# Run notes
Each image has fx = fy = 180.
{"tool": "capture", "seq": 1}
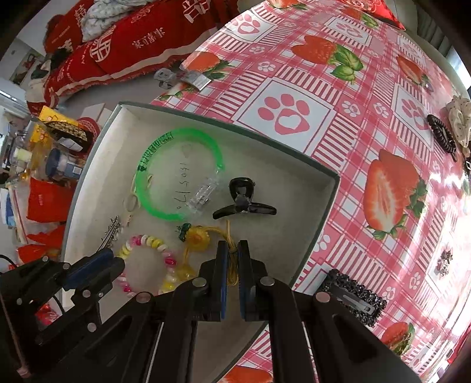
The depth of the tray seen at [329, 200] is 0.10 m.
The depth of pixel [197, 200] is 0.13 m.
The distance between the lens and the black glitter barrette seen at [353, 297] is 0.10 m.
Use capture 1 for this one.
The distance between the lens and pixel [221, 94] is 0.16 m.
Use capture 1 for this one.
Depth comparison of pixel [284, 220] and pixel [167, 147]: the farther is pixel [167, 147].
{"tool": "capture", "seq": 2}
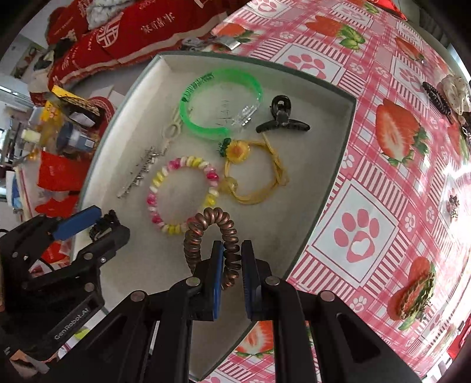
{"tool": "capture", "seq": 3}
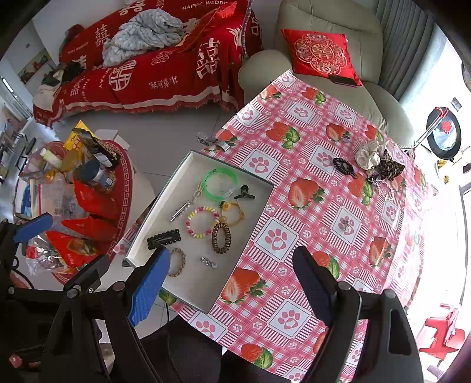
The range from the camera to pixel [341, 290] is 0.07 m.
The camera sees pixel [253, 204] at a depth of 0.38 m.
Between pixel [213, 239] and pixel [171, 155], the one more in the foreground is pixel [213, 239].
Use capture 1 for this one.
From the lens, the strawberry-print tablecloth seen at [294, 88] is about 0.14 m away.
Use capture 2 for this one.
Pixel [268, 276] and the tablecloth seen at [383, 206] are 0.13 m apart.
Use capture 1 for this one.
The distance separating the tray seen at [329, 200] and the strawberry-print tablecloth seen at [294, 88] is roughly 0.12 m.
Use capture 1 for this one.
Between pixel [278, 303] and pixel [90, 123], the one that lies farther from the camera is pixel [90, 123].
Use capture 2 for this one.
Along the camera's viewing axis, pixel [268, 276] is 0.08 m out.
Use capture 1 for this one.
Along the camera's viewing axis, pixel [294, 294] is 0.07 m out.
